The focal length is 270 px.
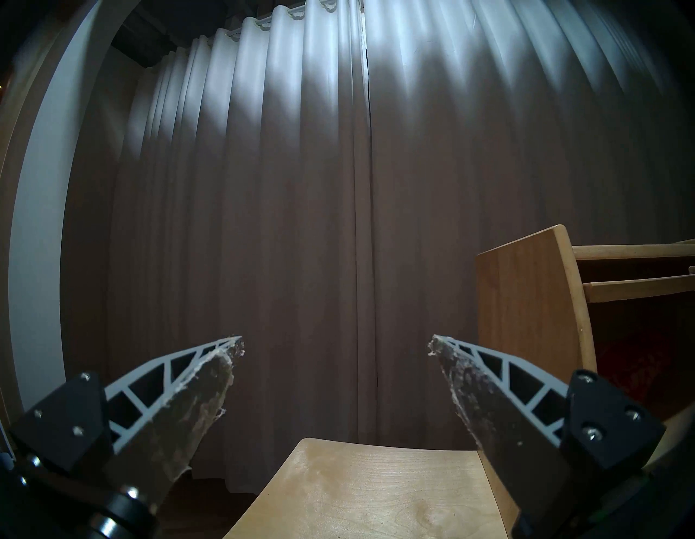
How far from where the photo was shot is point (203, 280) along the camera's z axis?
4.617ft

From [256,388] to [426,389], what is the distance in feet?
2.622

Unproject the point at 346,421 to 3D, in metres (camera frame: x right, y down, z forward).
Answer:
(0.012, 0.677, 1.120)

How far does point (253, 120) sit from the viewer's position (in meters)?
1.425

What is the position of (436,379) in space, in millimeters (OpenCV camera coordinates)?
(380, 453, 1042)

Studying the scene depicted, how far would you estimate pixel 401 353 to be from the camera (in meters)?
1.090

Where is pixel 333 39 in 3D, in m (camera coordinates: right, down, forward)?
(-0.059, -1.316, 1.345)

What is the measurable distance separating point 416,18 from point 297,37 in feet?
2.372

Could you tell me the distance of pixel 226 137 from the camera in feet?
4.692

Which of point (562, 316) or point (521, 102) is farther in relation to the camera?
point (521, 102)

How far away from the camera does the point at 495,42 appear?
112.2 cm

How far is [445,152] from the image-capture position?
1135mm

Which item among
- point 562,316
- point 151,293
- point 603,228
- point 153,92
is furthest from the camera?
point 153,92

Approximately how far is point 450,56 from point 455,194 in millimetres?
750

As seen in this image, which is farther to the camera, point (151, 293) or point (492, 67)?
point (151, 293)

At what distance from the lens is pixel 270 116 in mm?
1374

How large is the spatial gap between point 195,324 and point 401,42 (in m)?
1.896

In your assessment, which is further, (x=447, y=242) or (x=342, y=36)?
(x=342, y=36)

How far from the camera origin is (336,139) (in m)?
1.253

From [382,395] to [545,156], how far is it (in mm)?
1249

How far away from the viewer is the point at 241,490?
122.4 centimetres

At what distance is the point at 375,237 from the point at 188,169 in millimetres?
1263

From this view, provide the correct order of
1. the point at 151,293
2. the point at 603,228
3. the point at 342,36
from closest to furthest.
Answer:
the point at 603,228 < the point at 342,36 < the point at 151,293
